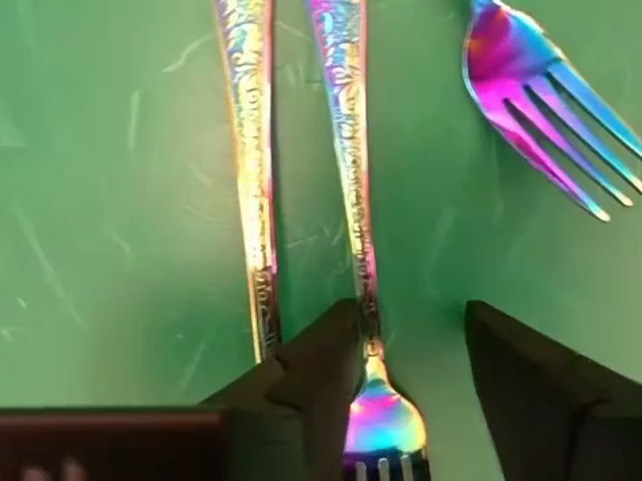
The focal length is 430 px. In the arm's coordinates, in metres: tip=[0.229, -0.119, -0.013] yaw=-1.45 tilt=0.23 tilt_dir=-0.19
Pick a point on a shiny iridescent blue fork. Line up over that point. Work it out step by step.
Shiny iridescent blue fork: pixel (518, 68)
Spot straight below the gripper: (409, 320)
Offset right in the image ~ 0.021 m
Offset up in the image ~ 0.058 m
Image right, in the arm's axes = (cos(yaw), sin(yaw)) = (cos(-1.45), sin(-1.45)) = (0.121, -0.993)
Image up, in the arm's axes = (-sin(yaw), cos(yaw)) = (0.993, 0.121)
Move = offset right * image right + offset up * image up = 0.021 * (0.121, -0.993) + 0.058 * (0.993, 0.121) = (0.060, -0.014) m
Target = tip + move = (0.229, -0.119) + (0.060, -0.014) = (0.289, -0.133) m
Length of the move = sqrt(0.060**2 + (-0.014)**2) = 0.062 m
Lined up before the move (within 0.02 m)? 0.062 >= 0.02, so no
